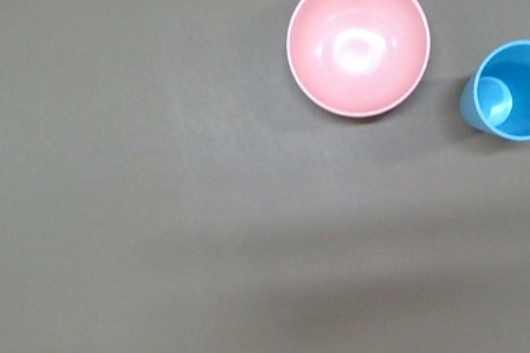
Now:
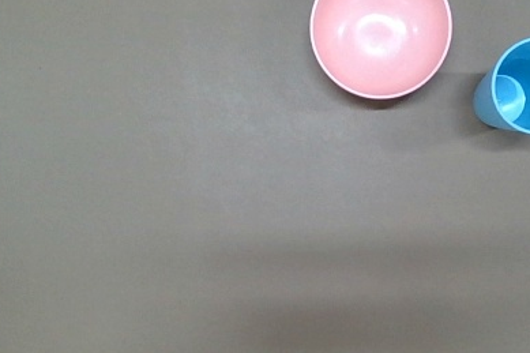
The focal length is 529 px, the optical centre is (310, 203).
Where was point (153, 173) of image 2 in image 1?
[147, 209]
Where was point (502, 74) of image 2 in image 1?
[487, 77]
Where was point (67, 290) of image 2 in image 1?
[74, 332]
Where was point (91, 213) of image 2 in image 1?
[90, 253]
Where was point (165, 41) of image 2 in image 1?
[146, 76]
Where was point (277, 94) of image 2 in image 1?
[262, 119]
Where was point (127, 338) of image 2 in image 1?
out of view
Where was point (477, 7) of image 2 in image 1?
[455, 11]
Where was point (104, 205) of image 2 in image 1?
[102, 244]
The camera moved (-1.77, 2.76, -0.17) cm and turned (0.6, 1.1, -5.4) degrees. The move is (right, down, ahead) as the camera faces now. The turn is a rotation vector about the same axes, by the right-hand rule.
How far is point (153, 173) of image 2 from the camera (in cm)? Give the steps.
Match in image 1: (147, 209)
Lens distortion: small
Corrected for the turn = (147, 209) rotated by (-0.6, -1.1, 5.4) degrees = (136, 199)
Parallax in y = 199 - 173 = 26 px
Pixels from centre = 199 - 203 = -4 px
Depth = (focal length * move down - pixels from centre * move ahead) / parallax = (529 * 2.76 - (-4) * (-0.17)) / 26 = (1460.04 - 0.68) / 26 = 1459.36 / 26 = 56.1 cm
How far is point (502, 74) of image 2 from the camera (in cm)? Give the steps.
Match in image 1: (487, 77)
Lens distortion: small
Corrected for the turn = (487, 77) rotated by (-0.6, -1.1, 5.4) degrees = (486, 100)
Parallax in y = 100 - 74 = 26 px
Pixels from centre = 100 - 203 = -103 px
Depth = (focal length * move down - pixels from centre * move ahead) / parallax = (529 * 2.76 - (-103) * (-0.17)) / 26 = (1460.04 - 17.51) / 26 = 1442.53 / 26 = 55.5 cm
